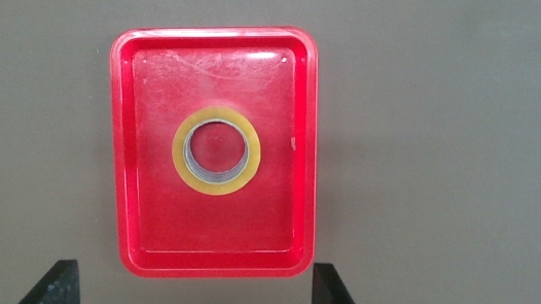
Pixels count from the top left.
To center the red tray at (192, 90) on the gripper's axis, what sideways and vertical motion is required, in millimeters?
30 to the left, 66 up
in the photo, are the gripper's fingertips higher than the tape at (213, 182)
no
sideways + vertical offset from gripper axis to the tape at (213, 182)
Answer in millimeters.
2 to the left, 49 down
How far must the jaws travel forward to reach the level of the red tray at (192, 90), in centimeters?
38.7
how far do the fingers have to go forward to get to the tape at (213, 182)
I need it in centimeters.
33.6
